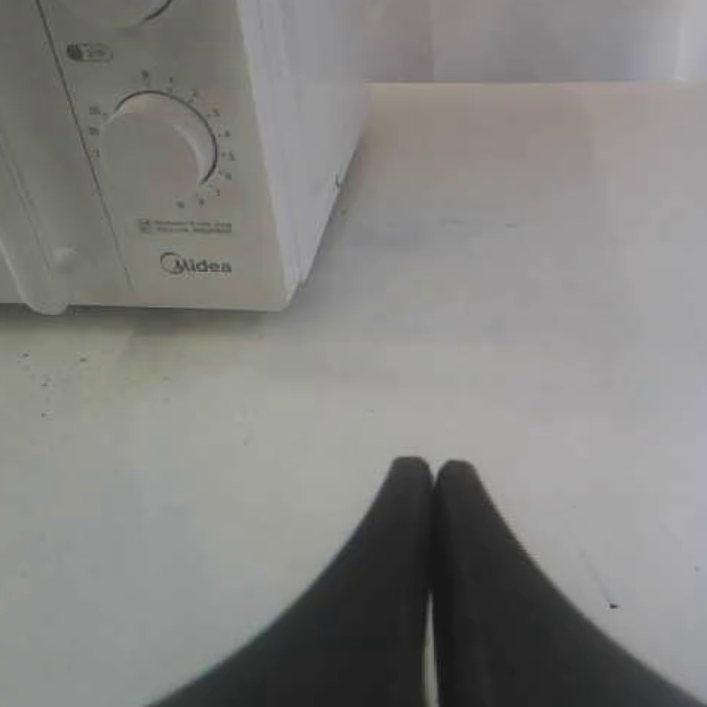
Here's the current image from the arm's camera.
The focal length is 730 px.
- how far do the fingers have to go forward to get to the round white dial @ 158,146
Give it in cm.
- 22.6 centimetres.
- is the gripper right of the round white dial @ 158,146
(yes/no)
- Yes.
